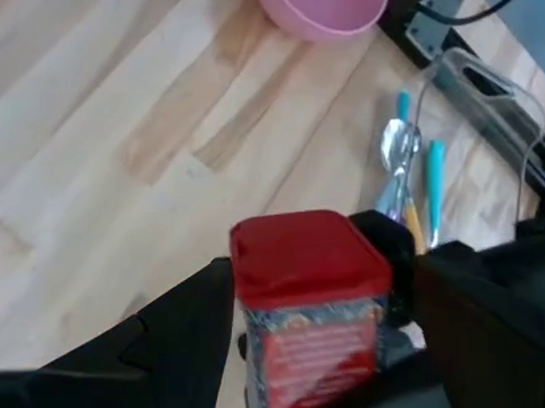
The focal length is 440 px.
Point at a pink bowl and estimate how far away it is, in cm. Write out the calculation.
Pixel: (324, 3)
Edge pixels: (261, 5), (385, 5)
Span in pixels = 385 - 261 = 124 px
True span ≈ 12.6 cm
Depth = focal length * true span / span in pixels = 440 * 12.6 / 124 = 44.7 cm
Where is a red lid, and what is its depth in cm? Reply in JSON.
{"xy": [305, 262], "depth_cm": 12.9}
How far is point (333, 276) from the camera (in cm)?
12.3
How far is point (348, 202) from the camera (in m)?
0.48
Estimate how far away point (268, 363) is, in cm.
12.6
